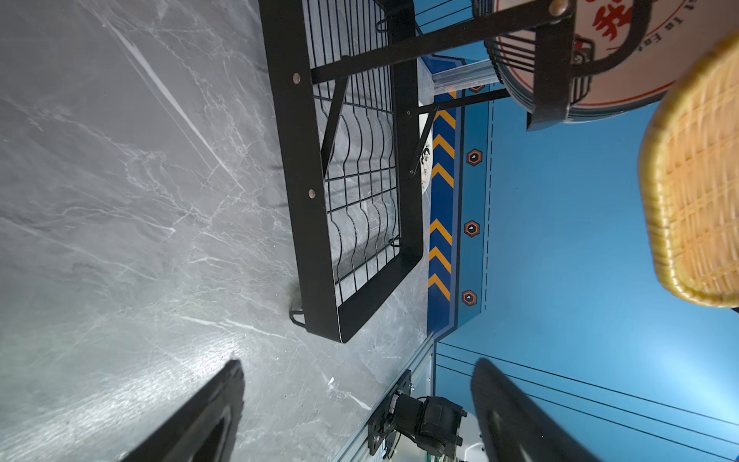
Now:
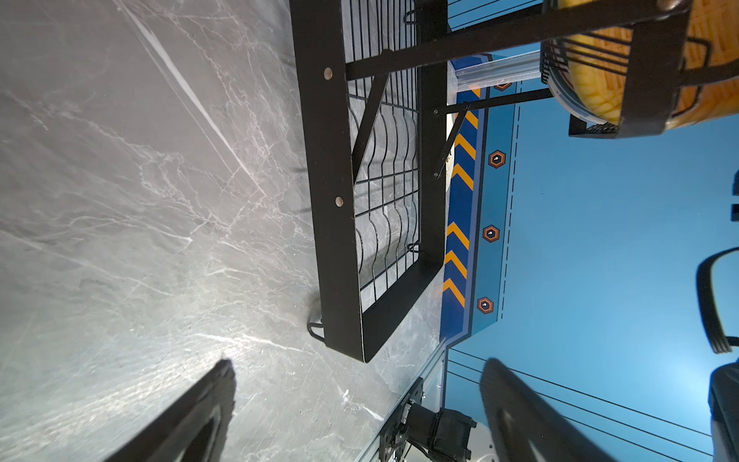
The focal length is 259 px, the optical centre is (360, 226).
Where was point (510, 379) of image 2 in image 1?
on the gripper
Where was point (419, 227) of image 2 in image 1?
[398, 222]
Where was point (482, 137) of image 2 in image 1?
[460, 137]
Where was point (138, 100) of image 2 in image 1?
[122, 104]
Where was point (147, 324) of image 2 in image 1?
[135, 306]
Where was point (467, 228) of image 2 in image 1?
[449, 224]
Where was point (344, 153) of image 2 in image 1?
[314, 150]
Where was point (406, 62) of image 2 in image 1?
[362, 67]
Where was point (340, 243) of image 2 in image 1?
[314, 232]
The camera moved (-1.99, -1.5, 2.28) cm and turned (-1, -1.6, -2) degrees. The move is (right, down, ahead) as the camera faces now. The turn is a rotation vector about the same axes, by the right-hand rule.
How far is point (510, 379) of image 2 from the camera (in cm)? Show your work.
In image 1: it moves with the camera, so can't triangulate
Depth by eye ≈ 8.0 cm
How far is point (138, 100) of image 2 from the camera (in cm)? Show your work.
In image 1: (122, 104)
Lens distortion: small, but non-square pixels can throw off triangulation
Depth by eye ≈ 15.4 cm
